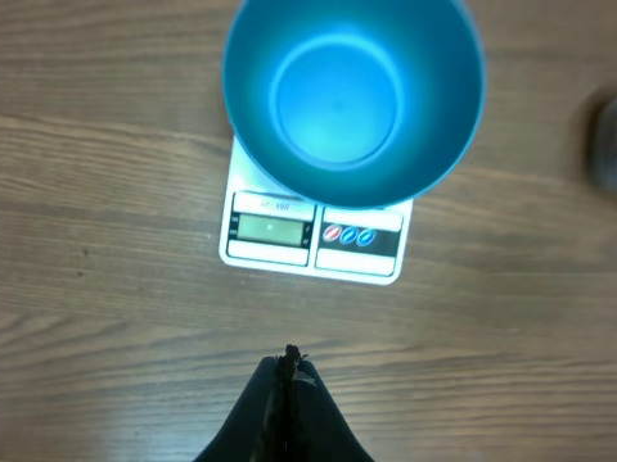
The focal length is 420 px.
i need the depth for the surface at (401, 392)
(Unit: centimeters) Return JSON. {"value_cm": 37.4}
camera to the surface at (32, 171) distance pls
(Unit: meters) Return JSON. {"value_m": 0.332}
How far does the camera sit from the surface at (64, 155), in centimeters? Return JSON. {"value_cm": 33.5}
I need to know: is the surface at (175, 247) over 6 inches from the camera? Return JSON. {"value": true}
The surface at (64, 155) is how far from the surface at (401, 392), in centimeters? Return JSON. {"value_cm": 35.3}
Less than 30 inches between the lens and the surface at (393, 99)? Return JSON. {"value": true}
